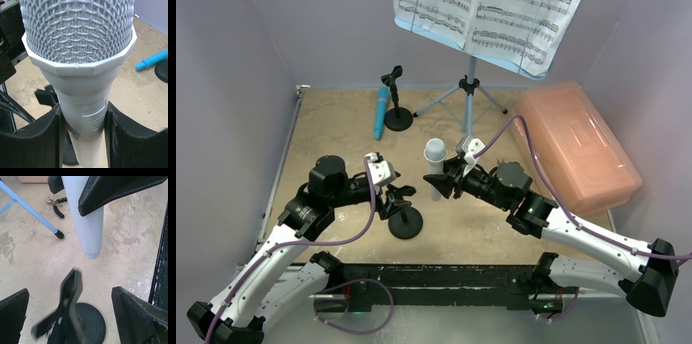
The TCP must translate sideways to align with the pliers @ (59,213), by 5.8 cm to the left.
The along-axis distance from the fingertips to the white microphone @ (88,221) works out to 4.4 cm.
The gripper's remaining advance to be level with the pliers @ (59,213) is 36.0 cm.
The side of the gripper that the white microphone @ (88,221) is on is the right.
